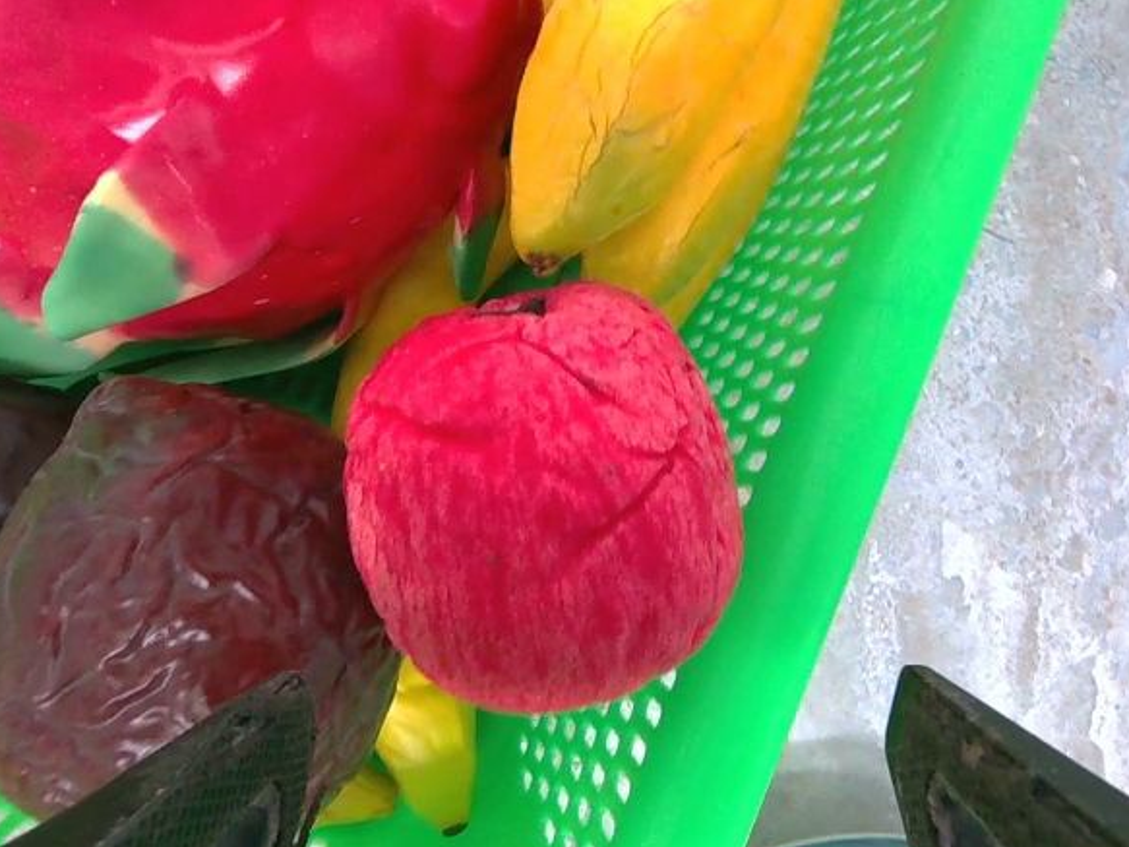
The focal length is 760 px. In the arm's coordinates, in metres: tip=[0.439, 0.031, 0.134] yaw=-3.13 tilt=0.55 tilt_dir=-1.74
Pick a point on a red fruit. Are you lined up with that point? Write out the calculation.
Red fruit: pixel (543, 493)
Where the gripper would land: (593, 687)
Gap right in the image ≈ -0.007 m
Gap up in the image ≈ 0.028 m
Image right, in the arm's axes = (cos(yaw), sin(yaw)) = (cos(-3.13), sin(-3.13)) = (-1.000, -0.012)
Image up, in the arm's axes = (-sin(yaw), cos(yaw)) = (0.012, -1.000)
Move = gap right · image right + gap up · image up = -0.007 · (-1.000, -0.012) + 0.028 · (0.012, -1.000) = (0.007, -0.028) m
Goal = tip + move = (0.439, 0.031) + (0.007, -0.028) = (0.446, 0.003) m
Length of the move = √(0.007² + (-0.028)²) = 0.029 m
Lined up (within 0.02 m)? 0.029 ≥ 0.02, so no
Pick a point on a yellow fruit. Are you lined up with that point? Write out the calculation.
Yellow fruit: pixel (657, 103)
Where the gripper would land: (593, 687)
Gap right in the image ≈ 0.011 m
Gap up in the image ≈ 0.088 m
Image right, in the arm's axes = (cos(yaw), sin(yaw)) = (cos(-3.13), sin(-3.13)) = (-1.000, -0.012)
Image up, in the arm's axes = (-sin(yaw), cos(yaw)) = (0.012, -1.000)
Move = gap right · image right + gap up · image up = 0.011 · (-1.000, -0.012) + 0.088 · (0.012, -1.000) = (-0.010, -0.088) m
Goal = tip + move = (0.439, 0.031) + (-0.010, -0.088) = (0.429, -0.057) m
Length of the move = √((-0.010)² + (-0.088)²) = 0.089 m
Lined up (within 0.02 m)? 0.089 ≥ 0.02, so no
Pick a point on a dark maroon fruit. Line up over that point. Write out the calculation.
Dark maroon fruit: pixel (155, 588)
Where the gripper would land: (593, 687)
Gap right in the image ≈ -0.065 m
Gap up in the image ≈ 0.014 m
Image right, in the arm's axes = (cos(yaw), sin(yaw)) = (cos(-3.13), sin(-3.13)) = (-1.000, -0.012)
Image up, in the arm's axes = (-sin(yaw), cos(yaw)) = (0.012, -1.000)
Move = gap right · image right + gap up · image up = -0.065 · (-1.000, -0.012) + 0.014 · (0.012, -1.000) = (0.065, -0.013) m
Goal = tip + move = (0.439, 0.031) + (0.065, -0.013) = (0.504, 0.018) m
Length of the move = √(0.065² + (-0.013)²) = 0.066 m
Lined up before moving (within 0.02 m)? 0.066 ≥ 0.02, so no
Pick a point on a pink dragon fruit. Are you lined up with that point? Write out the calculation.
Pink dragon fruit: pixel (213, 142)
Where the gripper would land: (593, 687)
Gap right in the image ≈ -0.056 m
Gap up in the image ≈ 0.081 m
Image right, in the arm's axes = (cos(yaw), sin(yaw)) = (cos(-3.13), sin(-3.13)) = (-1.000, -0.012)
Image up, in the arm's axes = (-sin(yaw), cos(yaw)) = (0.012, -1.000)
Move = gap right · image right + gap up · image up = -0.056 · (-1.000, -0.012) + 0.081 · (0.012, -1.000) = (0.057, -0.080) m
Goal = tip + move = (0.439, 0.031) + (0.057, -0.080) = (0.496, -0.049) m
Length of the move = √(0.057² + (-0.080)²) = 0.098 m
Lined up (within 0.02 m)? 0.098 ≥ 0.02, so no
